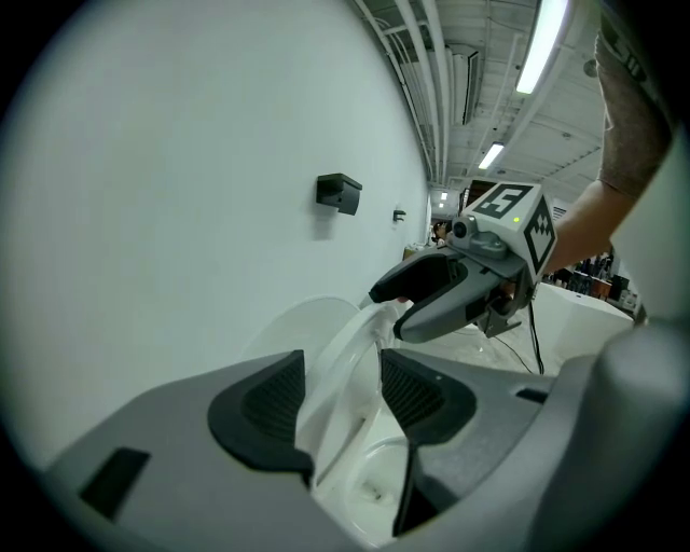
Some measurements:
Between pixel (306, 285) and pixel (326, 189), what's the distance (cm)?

37.1 cm

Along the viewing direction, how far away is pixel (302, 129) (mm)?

429 mm

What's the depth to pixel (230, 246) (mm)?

349 mm

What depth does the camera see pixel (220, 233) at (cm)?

32.1 cm

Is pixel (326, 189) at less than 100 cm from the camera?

yes

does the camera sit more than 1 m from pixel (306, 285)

no

